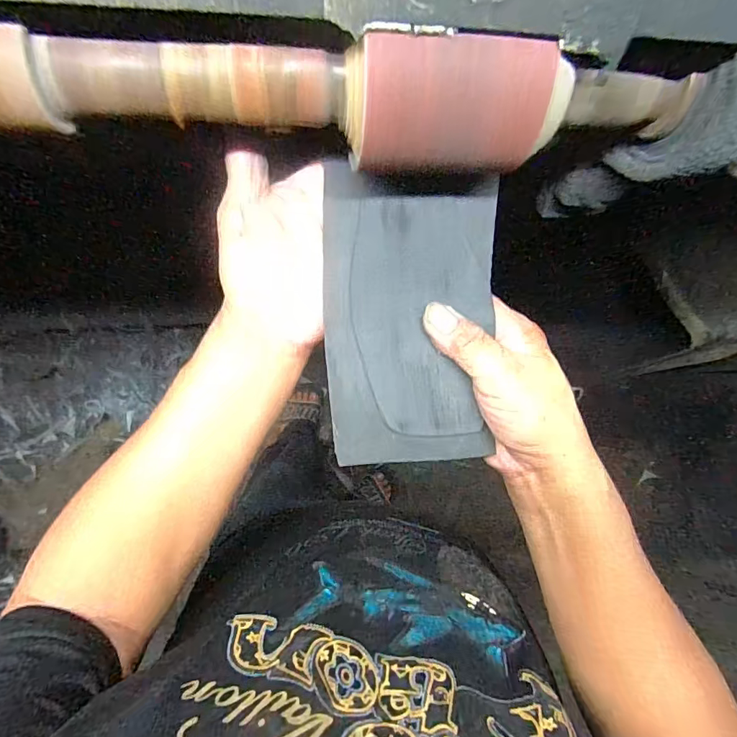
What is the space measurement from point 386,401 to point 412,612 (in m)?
0.142

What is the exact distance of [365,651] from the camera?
25.3cm

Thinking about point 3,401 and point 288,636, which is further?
point 3,401

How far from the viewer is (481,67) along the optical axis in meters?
0.194

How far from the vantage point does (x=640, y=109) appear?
0.234 m

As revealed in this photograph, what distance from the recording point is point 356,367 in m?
0.262

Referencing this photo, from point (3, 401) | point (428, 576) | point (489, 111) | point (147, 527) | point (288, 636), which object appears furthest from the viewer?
point (3, 401)

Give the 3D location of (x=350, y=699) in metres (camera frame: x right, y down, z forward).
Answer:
(-0.009, 0.170, 0.224)

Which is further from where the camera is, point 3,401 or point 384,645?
point 3,401

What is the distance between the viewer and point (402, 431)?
259mm

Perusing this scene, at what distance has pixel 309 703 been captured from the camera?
0.696ft

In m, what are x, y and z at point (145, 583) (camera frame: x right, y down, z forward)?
(-0.141, 0.137, 0.279)

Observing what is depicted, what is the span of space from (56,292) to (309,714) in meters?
1.303

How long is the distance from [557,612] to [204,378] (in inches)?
11.13

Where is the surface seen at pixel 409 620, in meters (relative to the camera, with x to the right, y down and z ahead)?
(0.026, 0.161, 0.280)

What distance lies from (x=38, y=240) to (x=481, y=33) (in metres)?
1.332

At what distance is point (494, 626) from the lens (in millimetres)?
302

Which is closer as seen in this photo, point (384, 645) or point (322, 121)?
point (322, 121)

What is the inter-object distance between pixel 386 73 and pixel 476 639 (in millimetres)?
317

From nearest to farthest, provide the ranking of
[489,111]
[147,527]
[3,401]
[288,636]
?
1. [489,111]
2. [288,636]
3. [147,527]
4. [3,401]

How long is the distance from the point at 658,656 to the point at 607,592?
0.042m

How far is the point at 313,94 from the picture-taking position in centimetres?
20.7

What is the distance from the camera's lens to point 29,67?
0.187 m
